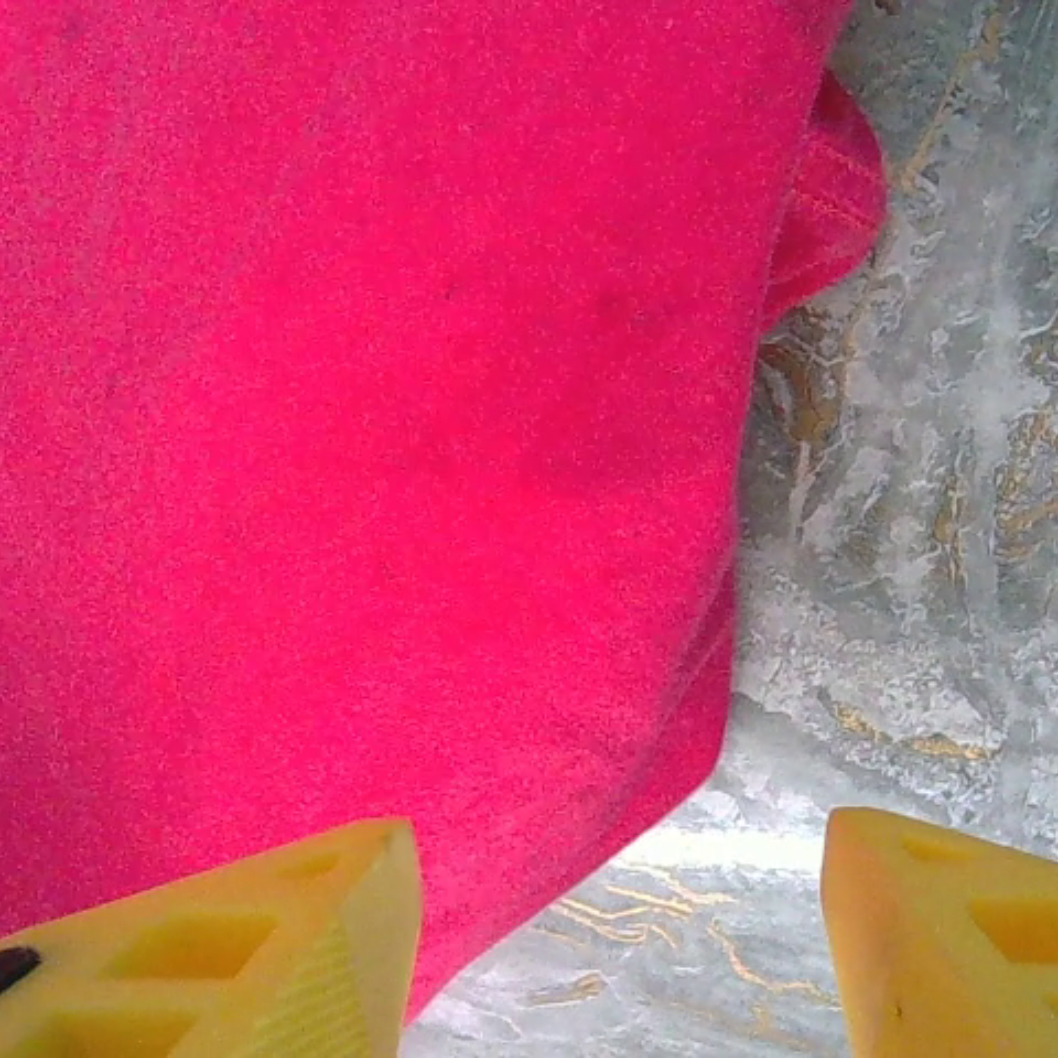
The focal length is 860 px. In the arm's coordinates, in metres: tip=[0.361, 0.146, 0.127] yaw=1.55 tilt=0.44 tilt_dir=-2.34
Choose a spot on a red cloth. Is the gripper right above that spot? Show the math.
Red cloth: pixel (336, 320)
Spot straight below the gripper: (775, 617)
Error right in the image ≈ -0.073 m
Error up in the image ≈ 0.064 m
Image right, in the arm's axes = (cos(yaw), sin(yaw)) = (cos(1.55), sin(1.55)) = (0.021, 1.000)
Image up, in the arm's axes = (-sin(yaw), cos(yaw)) = (-1.000, 0.021)
Move = error right · image right + error up · image up = -0.073 · (0.021, 1.000) + 0.064 · (-1.000, 0.021) = (-0.066, -0.072) m
New position = tip + move = (0.361, 0.146) + (-0.066, -0.072) = (0.295, 0.074) m
Distance to move = √((-0.066)² + (-0.072)²) = 0.098 m
Lined up (within 0.02 m)? 0.098 ≥ 0.02, so no
